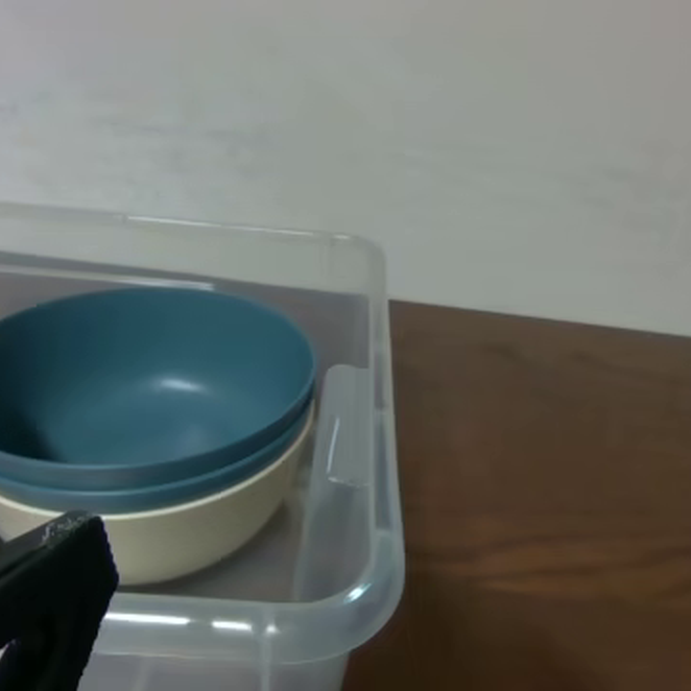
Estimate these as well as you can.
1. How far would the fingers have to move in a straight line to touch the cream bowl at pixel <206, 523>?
approximately 18.1 cm
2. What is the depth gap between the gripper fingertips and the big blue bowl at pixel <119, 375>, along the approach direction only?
approximately 23.6 cm
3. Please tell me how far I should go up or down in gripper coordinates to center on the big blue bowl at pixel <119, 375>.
9.0 cm down
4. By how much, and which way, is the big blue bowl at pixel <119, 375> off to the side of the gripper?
15.8 cm to the left
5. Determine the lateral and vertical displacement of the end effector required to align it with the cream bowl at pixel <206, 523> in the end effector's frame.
7.9 cm to the left; 10.1 cm down
